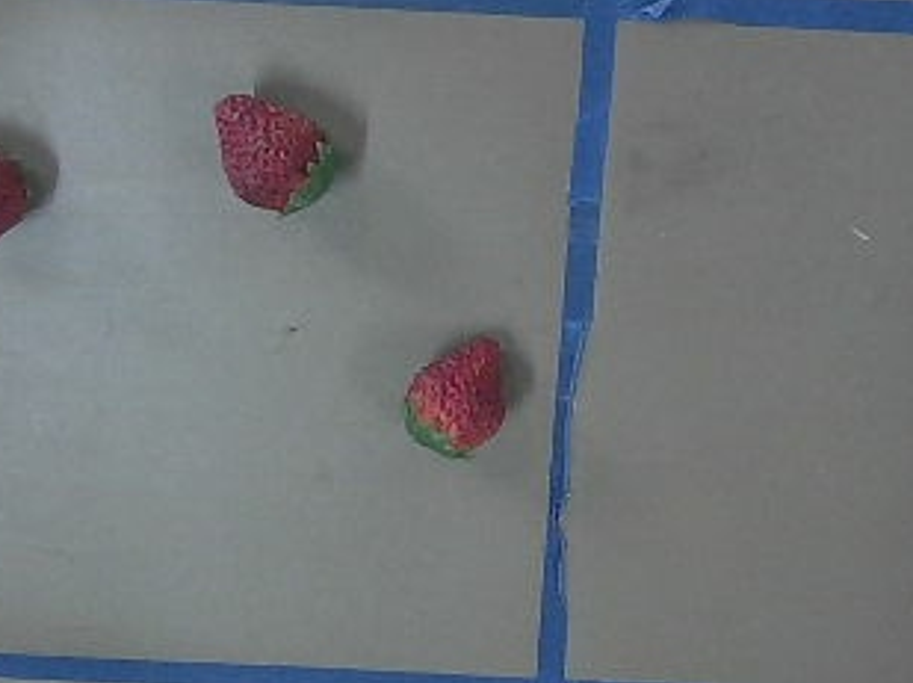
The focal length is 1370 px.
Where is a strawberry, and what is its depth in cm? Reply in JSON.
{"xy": [276, 158], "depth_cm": 39.7}
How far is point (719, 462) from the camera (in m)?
0.457
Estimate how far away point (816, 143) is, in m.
0.426
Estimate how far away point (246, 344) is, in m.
0.445
